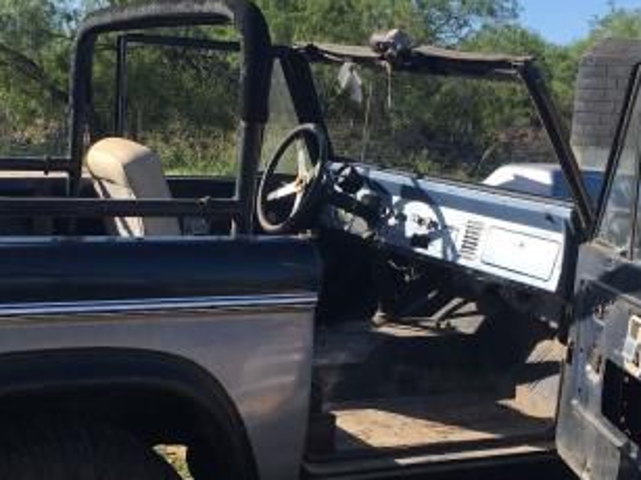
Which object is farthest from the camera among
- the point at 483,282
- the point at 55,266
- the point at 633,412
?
the point at 483,282

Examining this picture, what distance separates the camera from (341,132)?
466 cm

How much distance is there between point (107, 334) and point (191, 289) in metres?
0.25

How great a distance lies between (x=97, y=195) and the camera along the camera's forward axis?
3970 millimetres

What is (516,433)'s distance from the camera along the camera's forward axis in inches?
147

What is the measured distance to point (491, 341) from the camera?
4449 mm

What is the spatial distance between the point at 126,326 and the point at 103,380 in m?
0.15

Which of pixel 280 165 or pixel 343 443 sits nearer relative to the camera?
pixel 343 443

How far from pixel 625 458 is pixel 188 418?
1.21 m

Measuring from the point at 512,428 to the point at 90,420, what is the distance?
5.53 ft

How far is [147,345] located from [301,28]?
71.0 ft

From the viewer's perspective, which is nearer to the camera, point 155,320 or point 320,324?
point 155,320

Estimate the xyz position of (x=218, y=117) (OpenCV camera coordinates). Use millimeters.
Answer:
(-401, -475, 4168)

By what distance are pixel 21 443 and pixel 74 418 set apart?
0.20m

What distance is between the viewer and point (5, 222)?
3.98 m

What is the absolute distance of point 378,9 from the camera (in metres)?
22.0

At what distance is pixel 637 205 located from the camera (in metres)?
3.19

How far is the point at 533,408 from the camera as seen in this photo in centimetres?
407

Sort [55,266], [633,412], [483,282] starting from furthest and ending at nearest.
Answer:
[483,282], [633,412], [55,266]

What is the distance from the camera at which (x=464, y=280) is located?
447 centimetres

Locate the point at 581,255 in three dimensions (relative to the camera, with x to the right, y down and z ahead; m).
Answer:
(0.81, 0.05, 3.38)

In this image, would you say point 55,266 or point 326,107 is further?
point 326,107

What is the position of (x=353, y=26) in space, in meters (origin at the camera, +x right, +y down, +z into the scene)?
(0.69, -4.52, 22.91)
